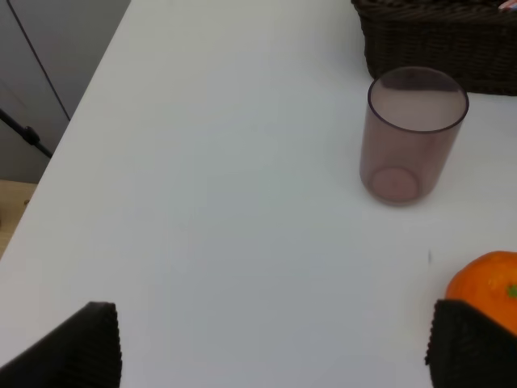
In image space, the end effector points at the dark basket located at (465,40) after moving up.
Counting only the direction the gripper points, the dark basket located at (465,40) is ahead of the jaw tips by 11.8 inches.
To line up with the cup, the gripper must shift right.
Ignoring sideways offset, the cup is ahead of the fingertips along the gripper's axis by 10.2 inches.
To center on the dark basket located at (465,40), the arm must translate right.
